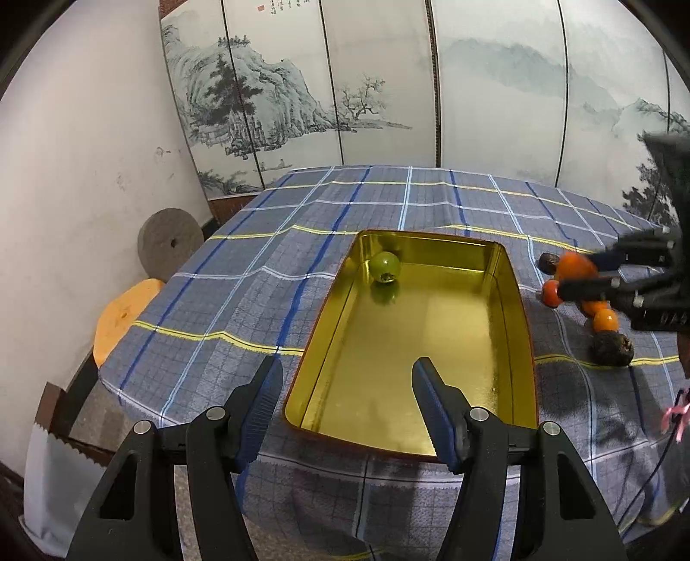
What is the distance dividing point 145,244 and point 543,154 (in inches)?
76.03

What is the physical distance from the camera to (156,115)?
1016mm

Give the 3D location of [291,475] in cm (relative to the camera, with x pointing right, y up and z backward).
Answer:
(-4.2, -14.2, -16.7)

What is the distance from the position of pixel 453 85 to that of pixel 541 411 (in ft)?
3.13

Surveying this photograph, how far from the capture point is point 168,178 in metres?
1.27

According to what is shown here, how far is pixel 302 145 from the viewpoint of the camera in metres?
1.17

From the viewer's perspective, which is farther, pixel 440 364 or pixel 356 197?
pixel 356 197

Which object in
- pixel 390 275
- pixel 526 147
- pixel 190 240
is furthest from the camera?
pixel 190 240

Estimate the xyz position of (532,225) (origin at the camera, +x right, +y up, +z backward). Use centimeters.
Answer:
(33.2, 11.8, -37.7)

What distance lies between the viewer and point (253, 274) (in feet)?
1.13

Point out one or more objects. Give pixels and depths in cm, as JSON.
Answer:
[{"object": "grey stone disc", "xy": [169, 247], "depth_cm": 130.4}, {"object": "painted folding screen", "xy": [388, 86], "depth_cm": 77.9}, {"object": "orange stool", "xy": [125, 319], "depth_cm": 56.5}, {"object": "gold tin tray", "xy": [513, 302], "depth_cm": 22.2}]

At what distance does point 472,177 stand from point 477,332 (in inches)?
18.74

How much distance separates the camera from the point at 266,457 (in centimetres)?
17.9

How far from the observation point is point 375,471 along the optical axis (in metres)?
0.17

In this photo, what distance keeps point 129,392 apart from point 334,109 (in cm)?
124.3

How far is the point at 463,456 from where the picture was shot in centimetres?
6.1

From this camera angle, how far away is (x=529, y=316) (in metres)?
0.24

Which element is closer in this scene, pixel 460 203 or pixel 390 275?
pixel 390 275
